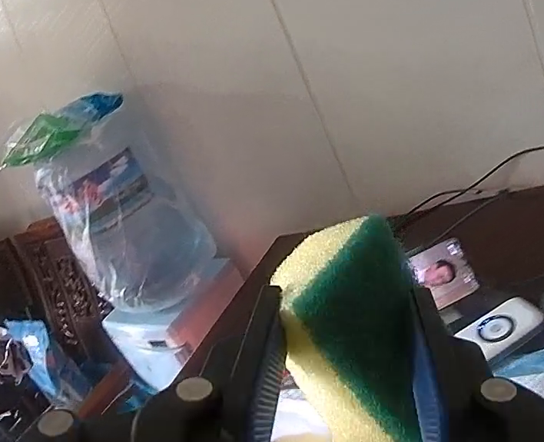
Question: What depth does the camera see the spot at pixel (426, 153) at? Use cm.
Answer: 76.8 cm

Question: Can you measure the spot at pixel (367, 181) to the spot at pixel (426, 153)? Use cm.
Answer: 12.6 cm

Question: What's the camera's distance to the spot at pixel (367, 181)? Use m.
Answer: 0.848 m

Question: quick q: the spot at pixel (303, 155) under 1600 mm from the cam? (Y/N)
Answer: Y

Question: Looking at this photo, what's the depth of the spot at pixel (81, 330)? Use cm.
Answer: 143.6 cm

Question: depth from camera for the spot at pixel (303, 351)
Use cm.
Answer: 11.5 cm

